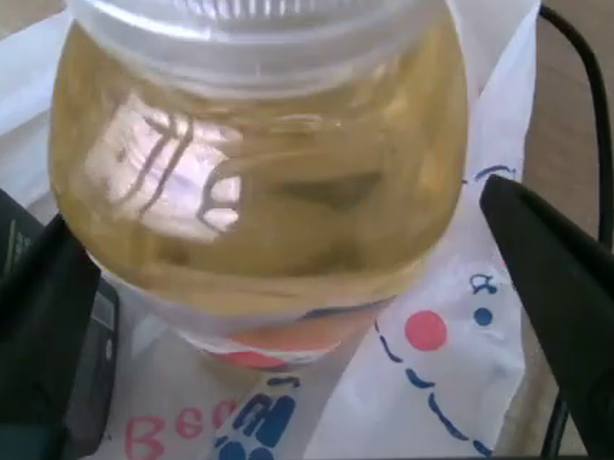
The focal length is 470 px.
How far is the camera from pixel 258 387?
0.159 meters

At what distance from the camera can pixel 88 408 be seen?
0.444 ft

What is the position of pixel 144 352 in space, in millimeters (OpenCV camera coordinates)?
(-60, 45, 168)

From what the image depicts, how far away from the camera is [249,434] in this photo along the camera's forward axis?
144mm

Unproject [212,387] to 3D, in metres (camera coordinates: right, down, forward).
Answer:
(-0.034, 0.056, 0.166)

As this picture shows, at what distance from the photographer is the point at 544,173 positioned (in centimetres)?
22.5

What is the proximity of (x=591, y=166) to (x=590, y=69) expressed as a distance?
0.164ft

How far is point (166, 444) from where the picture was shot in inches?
6.18

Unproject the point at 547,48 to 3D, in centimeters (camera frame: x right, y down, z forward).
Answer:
(12.7, -9.7, 26.2)

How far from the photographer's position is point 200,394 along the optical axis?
164mm

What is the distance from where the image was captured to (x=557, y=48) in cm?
26.3

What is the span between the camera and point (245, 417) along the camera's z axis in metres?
0.152

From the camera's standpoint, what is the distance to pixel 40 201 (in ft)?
0.591
